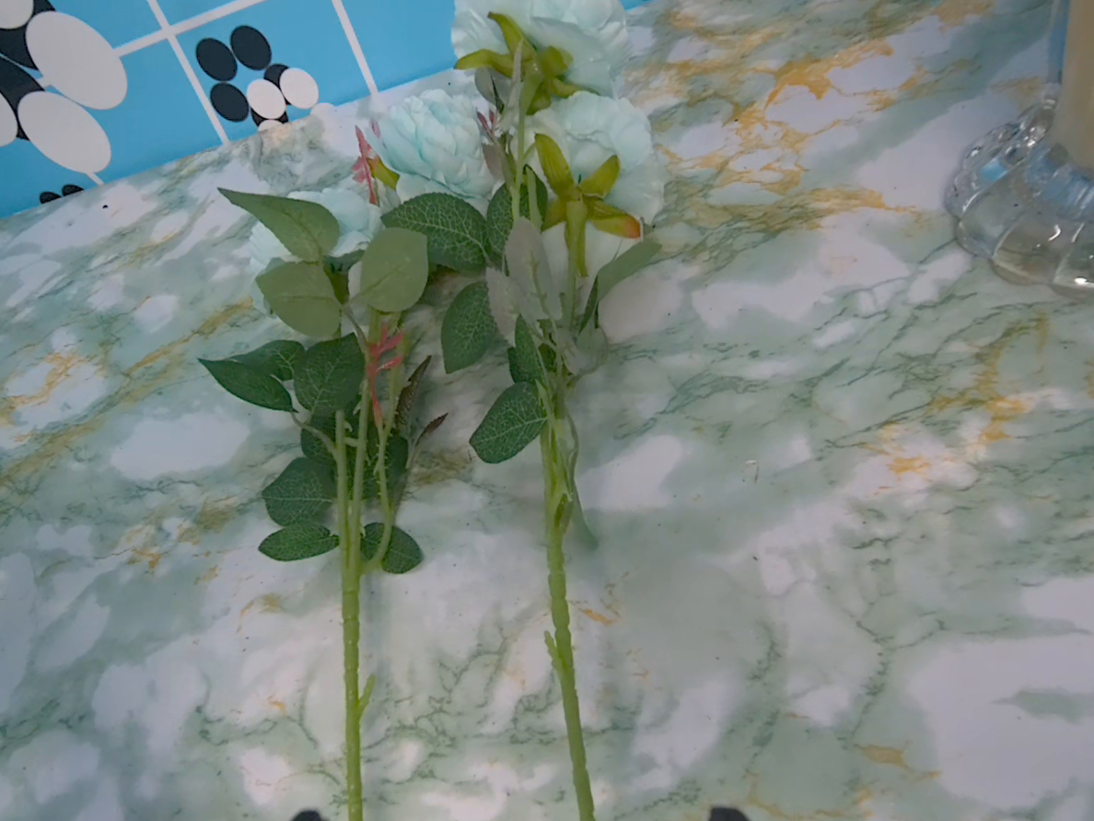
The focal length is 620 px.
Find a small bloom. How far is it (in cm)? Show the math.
Location: (425, 142)
Opposite edges: (387, 166), (482, 140)
Apparent size = sqrt((482 - 387)**2 + (166 - 140)**2) = 98 px
Actual size ~ 4.5 cm
Distance = focal length * actual size / apparent size = 620 * 4.5 / 98 = 28.5 cm
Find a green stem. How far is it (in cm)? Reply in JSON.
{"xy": [554, 461], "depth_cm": 21.8}
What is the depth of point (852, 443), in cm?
23.4
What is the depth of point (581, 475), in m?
0.257
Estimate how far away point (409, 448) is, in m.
0.281
